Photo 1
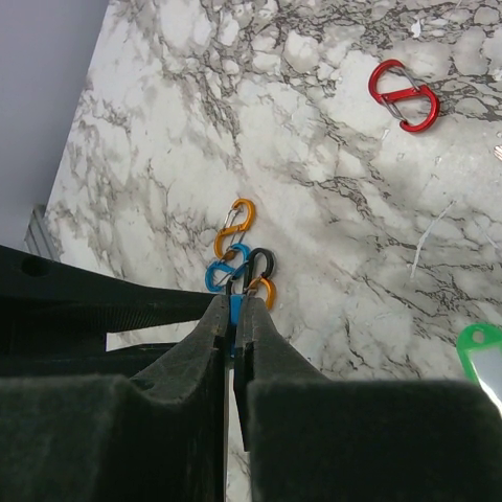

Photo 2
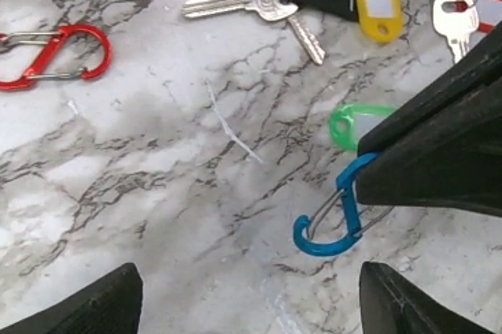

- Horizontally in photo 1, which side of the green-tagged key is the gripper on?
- left
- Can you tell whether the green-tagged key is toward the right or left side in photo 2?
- right
